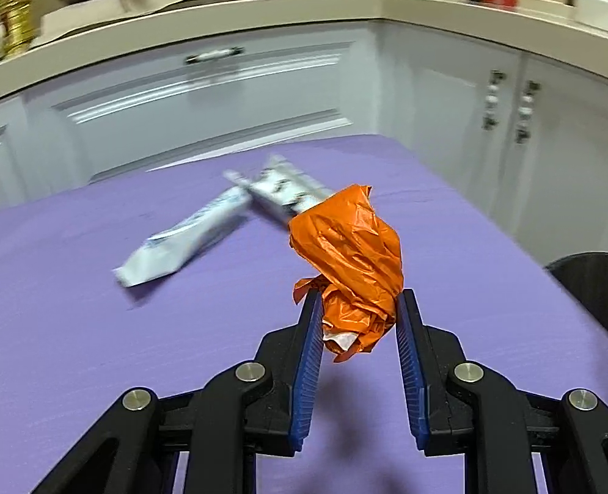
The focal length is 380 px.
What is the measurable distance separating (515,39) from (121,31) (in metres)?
0.699

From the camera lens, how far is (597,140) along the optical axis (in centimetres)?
44.9

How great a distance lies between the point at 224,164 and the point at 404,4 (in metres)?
0.580

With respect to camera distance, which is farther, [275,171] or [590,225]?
[590,225]

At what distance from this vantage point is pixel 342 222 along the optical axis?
0.129 meters

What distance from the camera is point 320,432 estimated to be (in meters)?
0.191

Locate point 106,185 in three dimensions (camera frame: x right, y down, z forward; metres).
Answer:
(-0.252, -0.070, 0.426)

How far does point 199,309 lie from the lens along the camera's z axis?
26.7cm

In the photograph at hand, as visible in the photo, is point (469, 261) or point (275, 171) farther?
point (275, 171)

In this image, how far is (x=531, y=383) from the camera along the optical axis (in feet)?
0.629

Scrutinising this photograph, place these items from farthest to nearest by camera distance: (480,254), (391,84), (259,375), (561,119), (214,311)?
(391,84) → (561,119) → (480,254) → (214,311) → (259,375)

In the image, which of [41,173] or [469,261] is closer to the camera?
[469,261]

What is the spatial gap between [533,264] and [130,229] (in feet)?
1.224

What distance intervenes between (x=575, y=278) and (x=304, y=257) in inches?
16.05

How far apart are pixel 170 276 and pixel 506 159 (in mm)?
635

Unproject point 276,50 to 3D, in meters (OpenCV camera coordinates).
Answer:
(-0.070, -0.413, 0.725)

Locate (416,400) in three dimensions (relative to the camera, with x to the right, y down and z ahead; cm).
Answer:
(2.4, 3.5, 7.8)

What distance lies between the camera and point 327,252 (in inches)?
5.00

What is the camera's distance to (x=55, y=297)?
279 mm

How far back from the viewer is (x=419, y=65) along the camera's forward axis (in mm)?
744

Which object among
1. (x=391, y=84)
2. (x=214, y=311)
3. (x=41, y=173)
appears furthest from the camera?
(x=391, y=84)

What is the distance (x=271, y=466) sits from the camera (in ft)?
0.580

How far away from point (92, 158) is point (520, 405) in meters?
0.804
